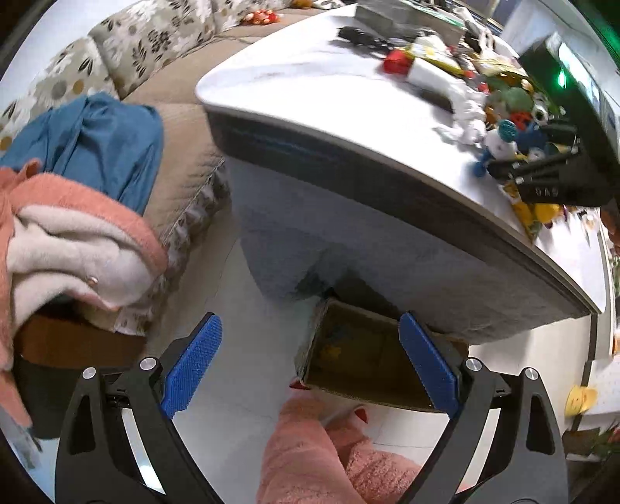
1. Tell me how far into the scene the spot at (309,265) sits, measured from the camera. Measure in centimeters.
46.2 cm
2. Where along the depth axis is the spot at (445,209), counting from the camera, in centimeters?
18.6 cm
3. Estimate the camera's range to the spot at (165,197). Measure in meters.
0.550 m
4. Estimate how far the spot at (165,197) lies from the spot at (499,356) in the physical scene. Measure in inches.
57.8 in
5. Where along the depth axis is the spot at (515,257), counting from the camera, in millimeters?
189 mm
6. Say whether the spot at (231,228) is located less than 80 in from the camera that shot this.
yes
